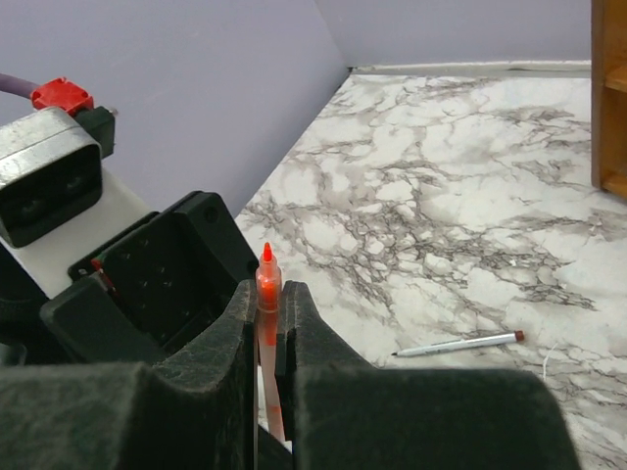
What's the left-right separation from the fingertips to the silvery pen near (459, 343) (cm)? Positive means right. +18.0
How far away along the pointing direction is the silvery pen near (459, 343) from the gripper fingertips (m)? 0.115
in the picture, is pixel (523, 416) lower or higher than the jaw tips lower
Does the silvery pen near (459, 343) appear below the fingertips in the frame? yes
